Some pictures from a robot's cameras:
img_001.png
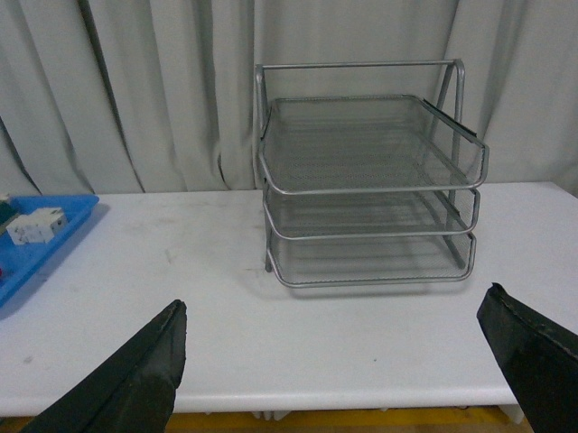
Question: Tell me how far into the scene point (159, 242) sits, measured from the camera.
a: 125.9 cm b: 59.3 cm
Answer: b

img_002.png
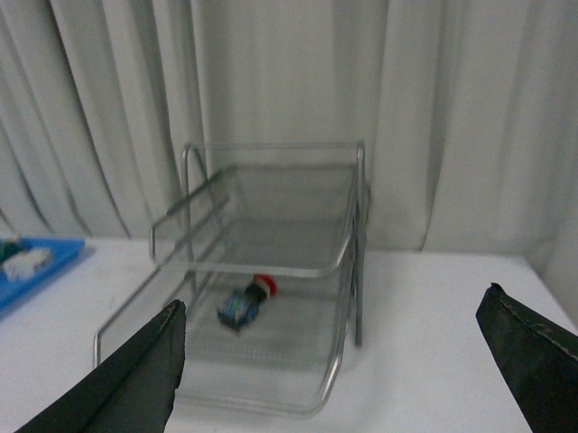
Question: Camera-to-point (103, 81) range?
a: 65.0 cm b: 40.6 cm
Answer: a

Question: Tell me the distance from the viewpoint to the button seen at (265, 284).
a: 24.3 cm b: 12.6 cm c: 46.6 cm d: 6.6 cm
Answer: c

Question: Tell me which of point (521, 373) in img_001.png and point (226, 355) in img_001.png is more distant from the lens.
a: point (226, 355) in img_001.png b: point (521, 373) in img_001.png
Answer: a

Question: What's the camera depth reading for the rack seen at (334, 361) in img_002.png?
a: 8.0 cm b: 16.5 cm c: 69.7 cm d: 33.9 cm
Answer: d

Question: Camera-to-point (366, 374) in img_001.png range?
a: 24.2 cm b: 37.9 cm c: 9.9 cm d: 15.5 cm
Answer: b

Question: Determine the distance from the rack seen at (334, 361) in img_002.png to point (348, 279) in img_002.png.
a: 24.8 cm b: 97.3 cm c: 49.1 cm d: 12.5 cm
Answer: d

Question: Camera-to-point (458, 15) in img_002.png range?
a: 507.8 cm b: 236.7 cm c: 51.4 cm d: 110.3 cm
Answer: c

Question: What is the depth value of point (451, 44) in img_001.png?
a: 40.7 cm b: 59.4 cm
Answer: b

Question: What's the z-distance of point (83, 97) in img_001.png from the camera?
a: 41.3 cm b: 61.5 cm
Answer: b

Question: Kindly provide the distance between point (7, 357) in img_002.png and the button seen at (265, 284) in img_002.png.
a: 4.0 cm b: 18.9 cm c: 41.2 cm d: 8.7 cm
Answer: c

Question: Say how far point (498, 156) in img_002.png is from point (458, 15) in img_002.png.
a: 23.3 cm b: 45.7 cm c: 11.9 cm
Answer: a

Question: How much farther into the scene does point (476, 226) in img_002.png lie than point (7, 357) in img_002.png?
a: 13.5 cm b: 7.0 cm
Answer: a

